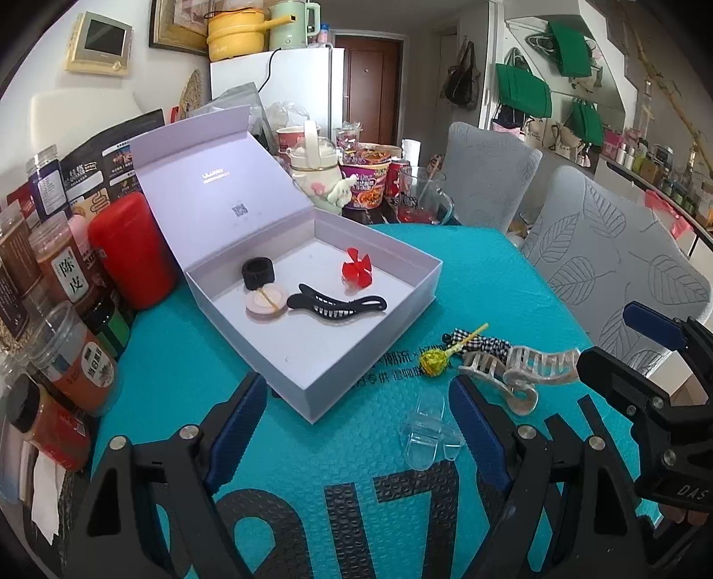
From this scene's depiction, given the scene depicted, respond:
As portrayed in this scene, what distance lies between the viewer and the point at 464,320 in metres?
0.317

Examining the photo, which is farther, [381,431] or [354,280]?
[354,280]

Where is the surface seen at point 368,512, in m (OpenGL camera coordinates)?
(0.010, -0.161, -0.163)

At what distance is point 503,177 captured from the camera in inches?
25.43

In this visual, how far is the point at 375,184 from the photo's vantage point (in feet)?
1.714

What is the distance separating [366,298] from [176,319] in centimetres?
25.0

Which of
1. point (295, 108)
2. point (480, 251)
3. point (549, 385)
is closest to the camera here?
point (549, 385)

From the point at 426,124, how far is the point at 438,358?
3.264 meters

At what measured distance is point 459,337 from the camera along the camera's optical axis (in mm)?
274

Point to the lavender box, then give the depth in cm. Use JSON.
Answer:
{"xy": [370, 356], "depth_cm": 25.3}

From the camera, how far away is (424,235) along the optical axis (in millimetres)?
440

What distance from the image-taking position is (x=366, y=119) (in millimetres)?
3215

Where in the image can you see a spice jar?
(67,263)

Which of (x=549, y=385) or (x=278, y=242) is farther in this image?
(x=278, y=242)

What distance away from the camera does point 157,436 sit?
0.189 metres

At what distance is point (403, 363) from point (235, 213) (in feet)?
0.949

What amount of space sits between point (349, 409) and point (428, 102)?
10.966 feet

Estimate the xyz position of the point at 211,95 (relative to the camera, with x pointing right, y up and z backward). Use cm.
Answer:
(-54.2, 78.0, -70.8)

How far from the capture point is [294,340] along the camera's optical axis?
0.286 meters
